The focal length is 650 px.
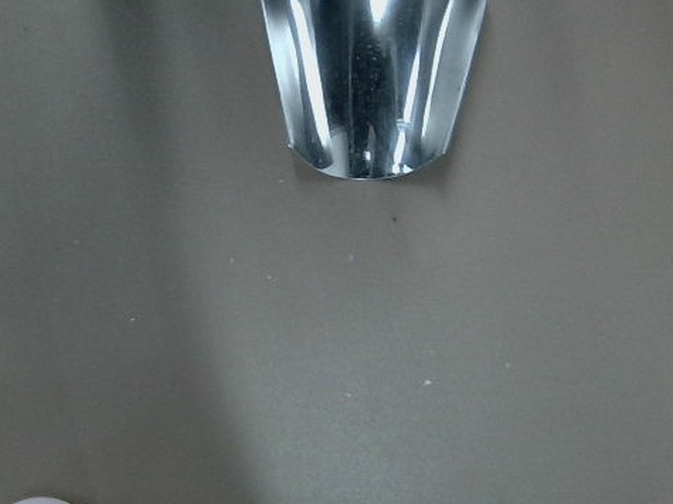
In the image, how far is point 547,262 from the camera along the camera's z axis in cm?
31.3

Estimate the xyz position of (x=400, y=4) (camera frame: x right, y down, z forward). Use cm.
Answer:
(2.6, -10.3, 27.5)

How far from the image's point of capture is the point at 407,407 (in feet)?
1.037

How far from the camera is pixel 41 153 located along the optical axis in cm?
29.7

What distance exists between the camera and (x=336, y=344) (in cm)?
31.2

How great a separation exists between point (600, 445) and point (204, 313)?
0.663ft

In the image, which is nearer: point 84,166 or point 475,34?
point 475,34

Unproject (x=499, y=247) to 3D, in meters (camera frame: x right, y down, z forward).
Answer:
(0.077, -0.002, 0.312)

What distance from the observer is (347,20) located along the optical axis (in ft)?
0.909

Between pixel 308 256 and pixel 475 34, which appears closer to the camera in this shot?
pixel 475 34

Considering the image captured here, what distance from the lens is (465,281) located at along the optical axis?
0.312 metres

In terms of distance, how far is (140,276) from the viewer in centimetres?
30.4

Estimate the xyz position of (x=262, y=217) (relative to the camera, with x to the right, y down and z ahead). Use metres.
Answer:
(-0.034, -0.016, 0.305)

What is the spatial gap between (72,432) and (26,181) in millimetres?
121

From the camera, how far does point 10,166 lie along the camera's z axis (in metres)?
0.297

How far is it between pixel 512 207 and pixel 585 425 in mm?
113

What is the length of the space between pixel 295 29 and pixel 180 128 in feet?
0.228

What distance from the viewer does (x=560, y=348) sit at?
0.317m

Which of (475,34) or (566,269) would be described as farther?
(566,269)

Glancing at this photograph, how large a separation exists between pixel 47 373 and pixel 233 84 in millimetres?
162

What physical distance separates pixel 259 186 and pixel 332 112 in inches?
1.91
